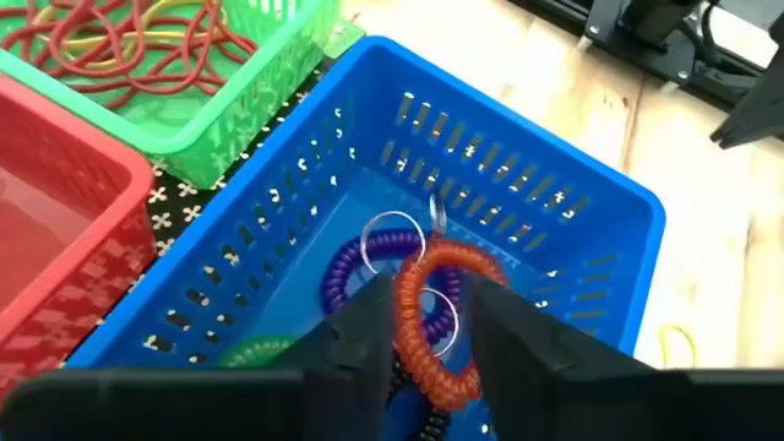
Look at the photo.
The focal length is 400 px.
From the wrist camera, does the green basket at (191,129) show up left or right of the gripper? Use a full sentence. In this image, the green basket at (191,129) sits on the gripper's left.
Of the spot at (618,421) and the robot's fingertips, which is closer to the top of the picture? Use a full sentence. The robot's fingertips are nearer the top of the picture than the spot at (618,421).
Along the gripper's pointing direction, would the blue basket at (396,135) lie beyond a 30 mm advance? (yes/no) Yes
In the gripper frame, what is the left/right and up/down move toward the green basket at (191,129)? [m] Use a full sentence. To center the green basket at (191,129) on the tool axis, the gripper moves 0.065 m left and 0.043 m up.
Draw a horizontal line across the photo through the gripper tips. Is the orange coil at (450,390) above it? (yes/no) No.
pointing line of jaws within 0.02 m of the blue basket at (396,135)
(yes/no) No
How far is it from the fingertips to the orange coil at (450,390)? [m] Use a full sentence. The gap from the gripper tips to the orange coil at (450,390) is around 0.035 m.
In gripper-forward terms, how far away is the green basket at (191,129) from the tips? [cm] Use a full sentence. In the gripper's forward direction, the gap from the tips to the green basket at (191,129) measures 1.2 cm.
